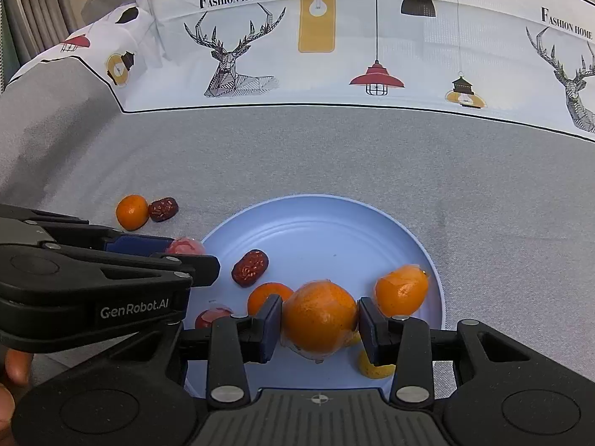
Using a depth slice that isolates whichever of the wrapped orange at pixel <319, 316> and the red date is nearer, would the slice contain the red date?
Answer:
no
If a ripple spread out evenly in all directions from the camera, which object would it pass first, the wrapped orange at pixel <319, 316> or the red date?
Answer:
the wrapped orange
